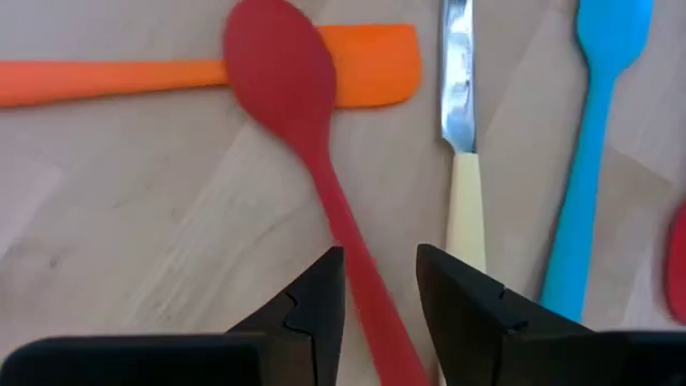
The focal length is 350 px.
Based on this photo, does the end effector appear left of the red spoon @ x=284, y=75? (yes/no) -> no
Getting the orange spatula @ x=364, y=67 to the blue spatula @ x=590, y=161 means moving it which way on screen, right or left? -> right
Given that the cream-handled knife @ x=463, y=204 won't move, must the blue spatula @ x=590, y=161 go left or right to reach it? -> left
in the photo, does the cream-handled knife @ x=463, y=204 have to go down or up to get to the orange spatula @ x=364, y=67? -> up
